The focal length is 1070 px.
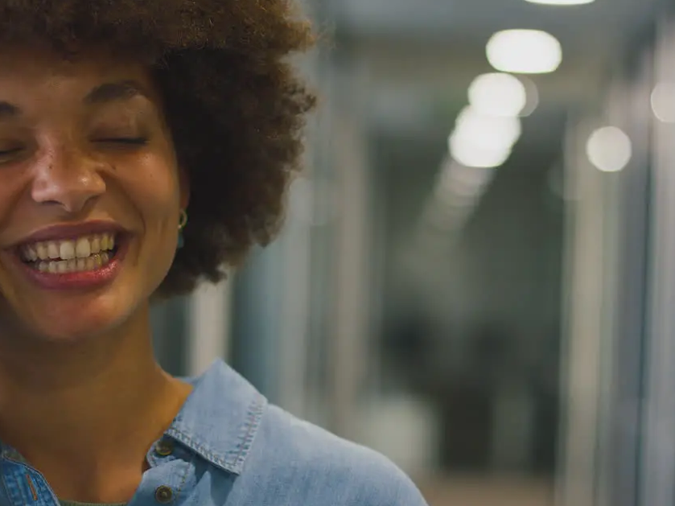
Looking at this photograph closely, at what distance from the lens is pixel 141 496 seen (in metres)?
1.18

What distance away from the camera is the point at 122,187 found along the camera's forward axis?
3.78 feet

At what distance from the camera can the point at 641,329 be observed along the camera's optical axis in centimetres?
543

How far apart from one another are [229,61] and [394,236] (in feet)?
39.1

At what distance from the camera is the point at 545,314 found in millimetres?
12431

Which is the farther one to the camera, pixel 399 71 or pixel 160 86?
pixel 399 71

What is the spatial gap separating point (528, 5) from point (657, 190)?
3.44ft

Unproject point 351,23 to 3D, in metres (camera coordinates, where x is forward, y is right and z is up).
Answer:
(5.77, 0.07, 1.24)

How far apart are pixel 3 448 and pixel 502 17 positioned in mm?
4516

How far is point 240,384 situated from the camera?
1385mm

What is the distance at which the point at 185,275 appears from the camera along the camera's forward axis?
156cm

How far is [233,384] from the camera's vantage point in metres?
1.38

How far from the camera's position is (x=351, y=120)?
6.99 m

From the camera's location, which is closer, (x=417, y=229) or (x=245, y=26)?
(x=245, y=26)

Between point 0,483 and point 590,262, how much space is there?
621cm

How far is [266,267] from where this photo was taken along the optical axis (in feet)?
14.0

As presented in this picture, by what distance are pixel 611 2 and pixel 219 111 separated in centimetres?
399

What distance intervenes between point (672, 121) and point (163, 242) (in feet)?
12.9

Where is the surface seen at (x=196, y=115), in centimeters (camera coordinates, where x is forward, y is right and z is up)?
(137, -18, 18)

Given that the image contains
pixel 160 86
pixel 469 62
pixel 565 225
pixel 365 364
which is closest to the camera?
pixel 160 86

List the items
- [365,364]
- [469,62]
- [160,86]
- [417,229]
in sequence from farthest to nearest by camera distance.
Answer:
[417,229] > [365,364] > [469,62] > [160,86]

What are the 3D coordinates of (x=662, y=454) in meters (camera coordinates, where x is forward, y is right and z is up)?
(4.63, 1.38, -0.86)

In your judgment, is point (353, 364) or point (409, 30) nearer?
point (409, 30)
